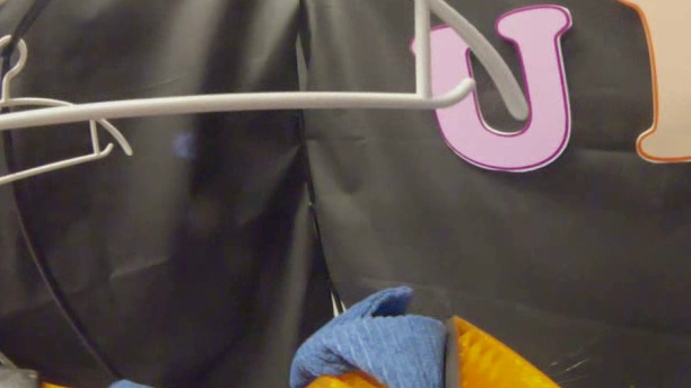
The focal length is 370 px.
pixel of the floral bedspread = can't see any floral bedspread
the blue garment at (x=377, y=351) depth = 0.103 m
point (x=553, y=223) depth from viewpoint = 0.503 m
